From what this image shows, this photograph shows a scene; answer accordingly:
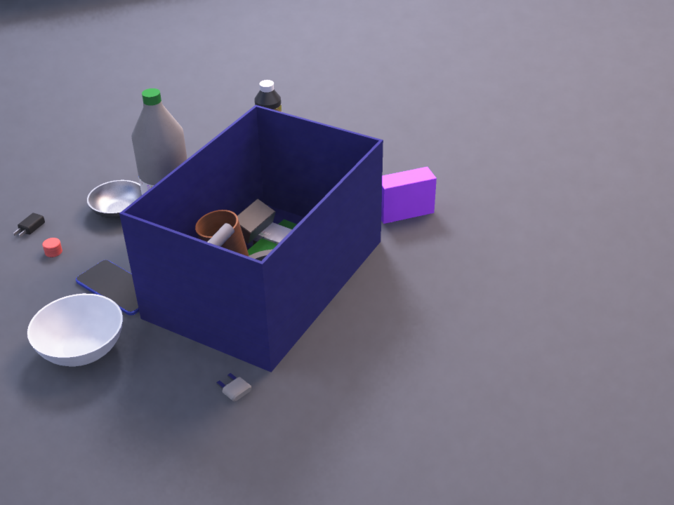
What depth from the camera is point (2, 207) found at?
69.22 inches

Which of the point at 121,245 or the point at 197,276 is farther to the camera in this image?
the point at 121,245

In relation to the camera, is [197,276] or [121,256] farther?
[121,256]

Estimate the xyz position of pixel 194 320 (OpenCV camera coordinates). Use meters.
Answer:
(-0.229, 0.109, 1.425)

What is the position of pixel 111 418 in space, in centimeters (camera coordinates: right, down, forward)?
(-33.7, 24.8, 132.9)

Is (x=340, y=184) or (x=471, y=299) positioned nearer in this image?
(x=340, y=184)

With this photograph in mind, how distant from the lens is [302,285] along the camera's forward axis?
1.404m

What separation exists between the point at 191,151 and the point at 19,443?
807 mm

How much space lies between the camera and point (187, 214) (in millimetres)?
1520

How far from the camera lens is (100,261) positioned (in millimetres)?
1607

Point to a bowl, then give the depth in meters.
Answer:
(113, 198), 1.766 meters

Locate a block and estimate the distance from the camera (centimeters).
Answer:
(255, 219), 159.6 centimeters

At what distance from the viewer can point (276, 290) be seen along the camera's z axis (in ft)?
4.355

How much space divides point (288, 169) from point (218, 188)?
150mm

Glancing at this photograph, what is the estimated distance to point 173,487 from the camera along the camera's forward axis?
1.230m

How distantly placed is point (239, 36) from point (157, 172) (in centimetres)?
94.7

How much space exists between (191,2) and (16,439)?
1.580 metres

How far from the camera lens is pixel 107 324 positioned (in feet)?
4.807

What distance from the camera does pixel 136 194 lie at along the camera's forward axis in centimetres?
176.2
